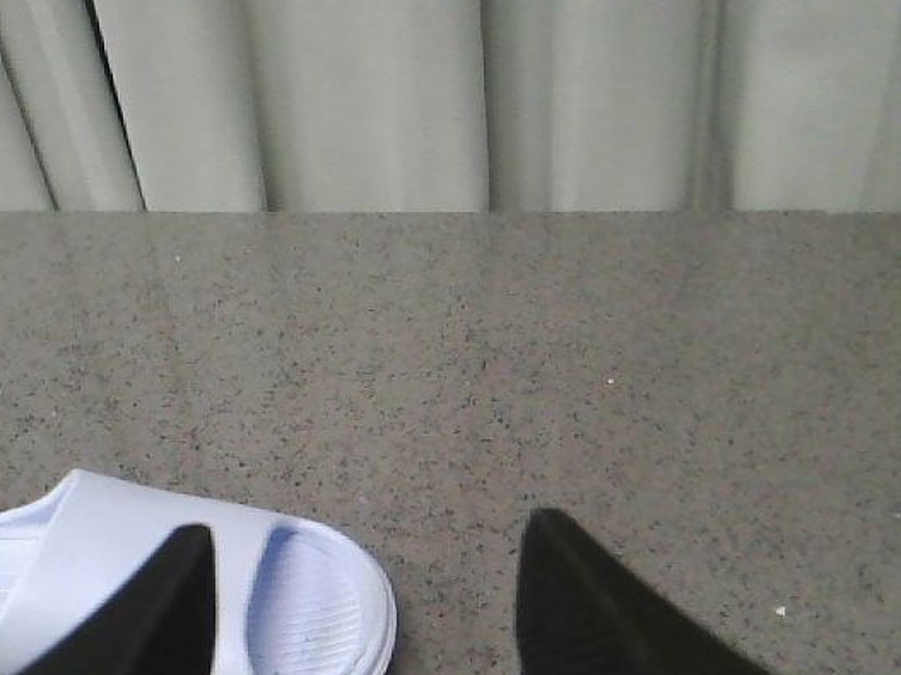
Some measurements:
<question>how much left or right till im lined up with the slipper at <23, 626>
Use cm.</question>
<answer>10.8 cm left</answer>
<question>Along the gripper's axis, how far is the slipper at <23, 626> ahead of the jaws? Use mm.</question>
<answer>120 mm</answer>
